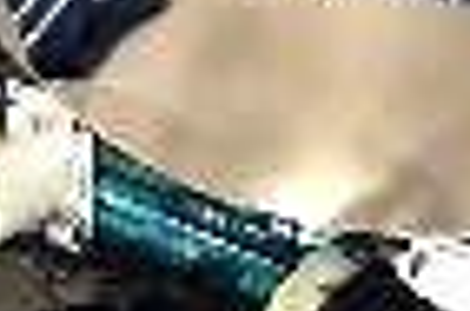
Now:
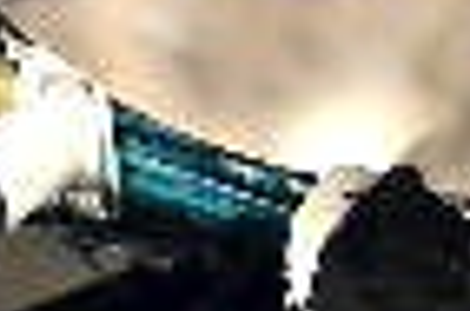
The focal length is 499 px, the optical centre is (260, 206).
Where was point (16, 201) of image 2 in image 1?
[1, 222]
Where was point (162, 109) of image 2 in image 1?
[140, 152]
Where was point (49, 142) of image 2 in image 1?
[34, 173]
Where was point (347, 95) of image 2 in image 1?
[297, 147]
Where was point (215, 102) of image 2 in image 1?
[188, 147]
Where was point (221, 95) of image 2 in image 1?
[195, 142]
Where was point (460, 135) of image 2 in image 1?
[386, 184]
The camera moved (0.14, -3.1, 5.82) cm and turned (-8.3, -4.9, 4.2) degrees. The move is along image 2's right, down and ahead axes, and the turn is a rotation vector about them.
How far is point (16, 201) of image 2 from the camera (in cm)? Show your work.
In image 1: (1, 222)
Lens distortion: too large to triangulate
Depth by eye ≈ 41.0 cm
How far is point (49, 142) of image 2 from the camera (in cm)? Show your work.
In image 1: (34, 173)
Lens distortion: too large to triangulate
Depth by eye ≈ 43.5 cm
